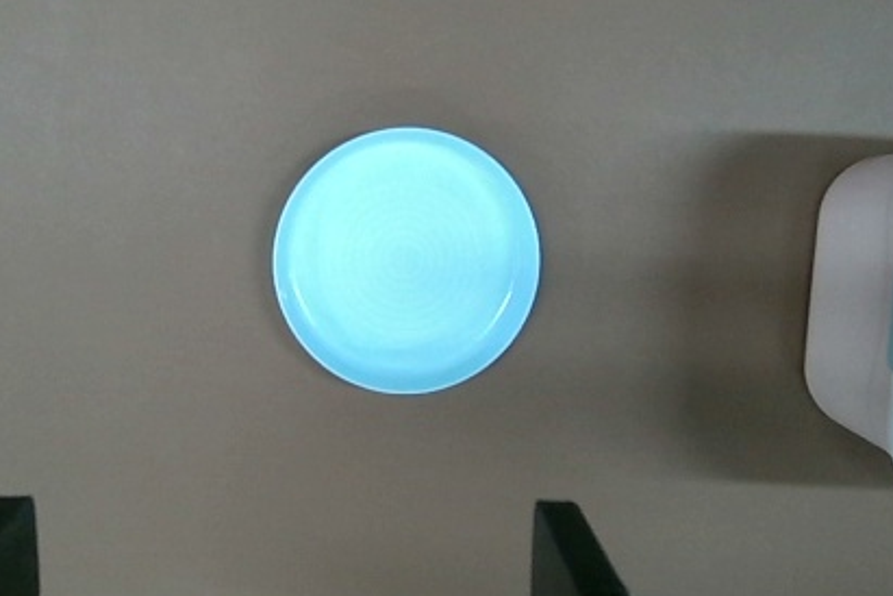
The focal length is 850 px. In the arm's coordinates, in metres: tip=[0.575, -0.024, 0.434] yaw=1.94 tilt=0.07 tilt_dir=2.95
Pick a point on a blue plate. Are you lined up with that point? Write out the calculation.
Blue plate: at (405, 246)
Spot straight below the gripper: (302, 300)
Offset right in the picture ~ 0.074 m
Offset up in the picture ~ 0.036 m
Picture right, in the arm's axes = (cos(yaw), sin(yaw)) = (cos(1.94), sin(1.94)) = (-0.361, 0.933)
Picture up, in the arm's axes = (-sin(yaw), cos(yaw)) = (-0.933, -0.361)
Move = offset right * picture right + offset up * picture up = 0.074 * (-0.361, 0.933) + 0.036 * (-0.933, -0.361) = (-0.060, 0.056) m
Target = tip + move = (0.575, -0.024) + (-0.060, 0.056) = (0.515, 0.032) m
Distance to move = sqrt((-0.060)**2 + 0.056**2) = 0.082 m
Lined up (within 0.02 m)? 0.082 >= 0.02, so no
